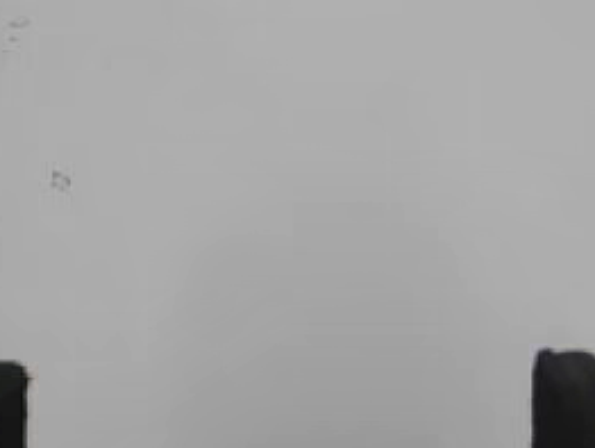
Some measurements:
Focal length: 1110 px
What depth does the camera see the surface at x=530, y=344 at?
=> 40 cm.
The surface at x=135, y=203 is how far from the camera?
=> 41 cm.
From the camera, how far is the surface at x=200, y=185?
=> 42 cm.
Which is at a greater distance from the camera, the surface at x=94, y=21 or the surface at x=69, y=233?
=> The surface at x=94, y=21.
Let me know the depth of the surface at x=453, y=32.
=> 49 cm.
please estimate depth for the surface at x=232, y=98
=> 45 cm.
